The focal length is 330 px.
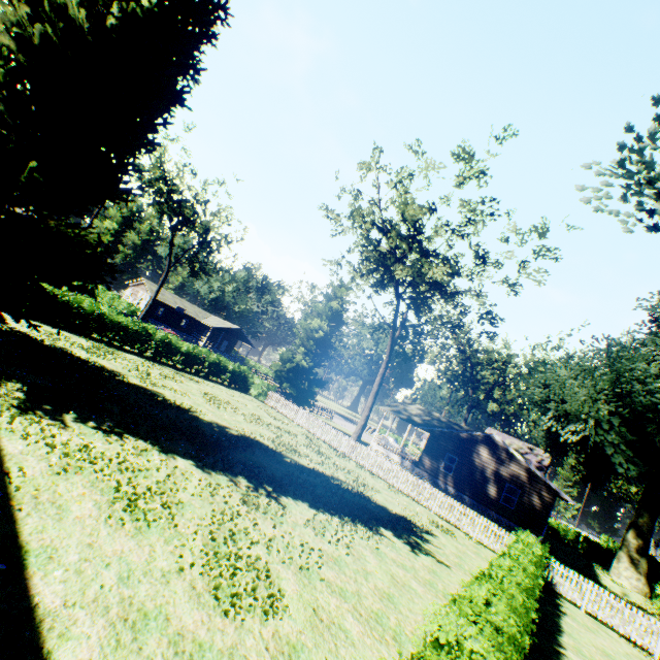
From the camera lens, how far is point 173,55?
498 inches

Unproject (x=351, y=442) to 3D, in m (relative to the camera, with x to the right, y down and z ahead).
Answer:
(1.58, 8.43, 24.62)

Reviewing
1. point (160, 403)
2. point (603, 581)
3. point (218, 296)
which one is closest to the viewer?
point (160, 403)

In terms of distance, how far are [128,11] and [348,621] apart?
62.6ft

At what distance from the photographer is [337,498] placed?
14.0m

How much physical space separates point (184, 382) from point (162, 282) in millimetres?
25533

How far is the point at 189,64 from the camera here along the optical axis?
555 inches

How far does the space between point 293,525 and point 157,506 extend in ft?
13.3

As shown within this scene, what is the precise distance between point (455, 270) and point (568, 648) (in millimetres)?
20173

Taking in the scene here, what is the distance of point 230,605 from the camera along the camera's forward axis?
5551 millimetres

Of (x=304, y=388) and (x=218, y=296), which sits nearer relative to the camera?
(x=304, y=388)

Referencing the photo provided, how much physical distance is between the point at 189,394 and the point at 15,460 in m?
13.2

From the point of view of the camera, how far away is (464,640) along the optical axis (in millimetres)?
4559

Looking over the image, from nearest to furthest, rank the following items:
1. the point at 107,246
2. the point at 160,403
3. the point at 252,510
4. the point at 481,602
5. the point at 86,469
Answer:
the point at 481,602 → the point at 86,469 → the point at 252,510 → the point at 107,246 → the point at 160,403

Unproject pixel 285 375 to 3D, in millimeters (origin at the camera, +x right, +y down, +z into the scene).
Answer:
(-5123, 5241, 37688)

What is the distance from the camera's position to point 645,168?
9.79m

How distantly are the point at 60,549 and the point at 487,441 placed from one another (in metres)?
29.8

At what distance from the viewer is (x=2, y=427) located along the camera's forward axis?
734 cm

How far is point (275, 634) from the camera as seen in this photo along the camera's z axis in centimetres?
545

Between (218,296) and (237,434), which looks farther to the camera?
(218,296)

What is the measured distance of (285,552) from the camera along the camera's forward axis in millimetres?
7906

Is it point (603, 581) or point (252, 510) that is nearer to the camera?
point (252, 510)

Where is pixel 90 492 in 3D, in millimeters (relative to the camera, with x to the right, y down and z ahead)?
(-4828, 3270, 6645)
